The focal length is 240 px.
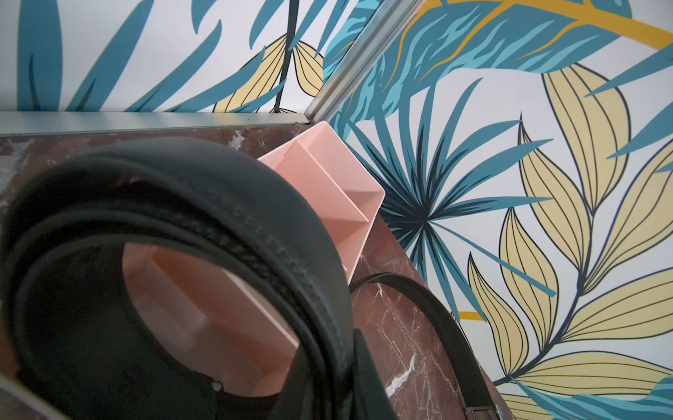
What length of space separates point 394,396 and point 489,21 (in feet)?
1.444

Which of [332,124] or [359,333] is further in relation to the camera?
[332,124]

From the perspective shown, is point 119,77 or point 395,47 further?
point 395,47

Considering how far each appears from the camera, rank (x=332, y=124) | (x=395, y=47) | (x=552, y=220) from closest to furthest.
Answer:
1. (x=552, y=220)
2. (x=395, y=47)
3. (x=332, y=124)

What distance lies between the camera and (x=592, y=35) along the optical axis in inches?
10.33

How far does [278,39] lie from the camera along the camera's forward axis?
0.284 m

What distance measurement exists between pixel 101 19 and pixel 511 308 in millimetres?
579

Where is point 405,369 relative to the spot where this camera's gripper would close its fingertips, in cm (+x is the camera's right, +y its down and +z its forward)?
(8.8, 12.9, 18.5)

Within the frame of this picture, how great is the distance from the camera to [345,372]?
0.227 feet

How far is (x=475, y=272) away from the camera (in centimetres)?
39.8

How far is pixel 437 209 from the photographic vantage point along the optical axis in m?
0.405

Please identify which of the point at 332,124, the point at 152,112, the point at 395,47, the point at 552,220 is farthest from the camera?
the point at 332,124

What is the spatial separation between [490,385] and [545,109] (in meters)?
0.390

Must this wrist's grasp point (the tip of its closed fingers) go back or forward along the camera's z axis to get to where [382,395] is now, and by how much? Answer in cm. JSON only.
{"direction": "back", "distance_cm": 4.0}

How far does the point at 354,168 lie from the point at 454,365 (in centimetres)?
29.7

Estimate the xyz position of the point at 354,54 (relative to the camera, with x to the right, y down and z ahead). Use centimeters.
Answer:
(3.9, -23.1, 38.3)

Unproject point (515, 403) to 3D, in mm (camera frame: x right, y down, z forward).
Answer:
(333, 332, 426)

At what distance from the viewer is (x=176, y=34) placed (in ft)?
0.689

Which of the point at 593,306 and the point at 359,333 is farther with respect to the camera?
the point at 593,306

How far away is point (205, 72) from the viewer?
0.258m

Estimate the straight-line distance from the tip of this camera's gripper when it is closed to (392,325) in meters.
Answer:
0.239

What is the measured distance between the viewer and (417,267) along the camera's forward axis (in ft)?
1.496

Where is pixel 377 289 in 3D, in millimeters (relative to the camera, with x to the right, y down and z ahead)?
(63, 104, 317)

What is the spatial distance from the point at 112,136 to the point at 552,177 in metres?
0.495

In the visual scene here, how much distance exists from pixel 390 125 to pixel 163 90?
0.324 m

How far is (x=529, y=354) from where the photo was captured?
1.272 ft

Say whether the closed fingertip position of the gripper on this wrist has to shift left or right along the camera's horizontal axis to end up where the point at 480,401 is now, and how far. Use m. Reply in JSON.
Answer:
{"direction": "right", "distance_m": 0.193}
